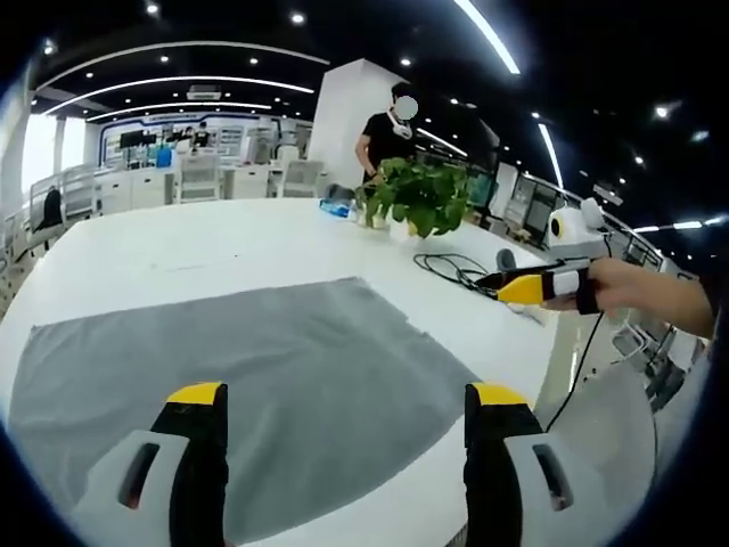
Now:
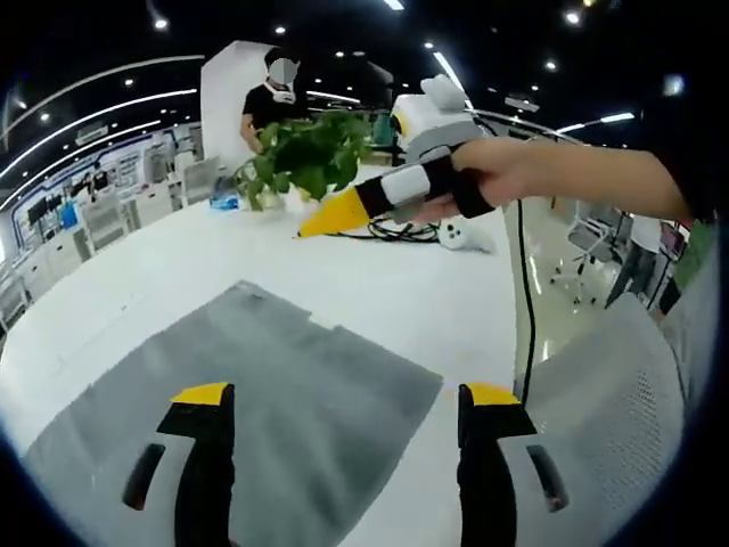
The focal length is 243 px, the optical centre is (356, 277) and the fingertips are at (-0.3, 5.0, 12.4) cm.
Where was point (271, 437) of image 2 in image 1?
[367, 388]
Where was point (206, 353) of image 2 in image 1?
[321, 317]
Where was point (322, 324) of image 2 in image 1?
[416, 327]
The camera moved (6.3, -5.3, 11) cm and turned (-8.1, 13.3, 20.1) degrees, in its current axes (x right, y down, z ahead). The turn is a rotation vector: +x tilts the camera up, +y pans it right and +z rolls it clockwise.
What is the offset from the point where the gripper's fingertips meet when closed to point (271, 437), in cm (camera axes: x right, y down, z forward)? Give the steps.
In image 1: (367, 388)
Lens distortion: too large to triangulate
Estimated depth ≈ 17.7 cm
Right of the camera ≈ -7.8 cm
Down from the camera ≈ 14.6 cm
From the fingertips = (right, down, depth) - fingertips = (-7.8, 14.6, 17.7) - (-0.3, 5.0, 12.4) = (-7.5, 9.6, 5.3) cm
Between the fingers? no
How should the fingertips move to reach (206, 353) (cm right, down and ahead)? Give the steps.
In image 1: (321, 317)
Lens distortion: too large to triangulate
Estimated depth ≈ 25.0 cm
Right of the camera ≈ -18.8 cm
Down from the camera ≈ 9.5 cm
From the fingertips = (right, down, depth) - fingertips = (-18.8, 9.5, 25.0) - (-0.3, 5.0, 12.4) = (-18.5, 4.5, 12.6) cm
Between the fingers? no
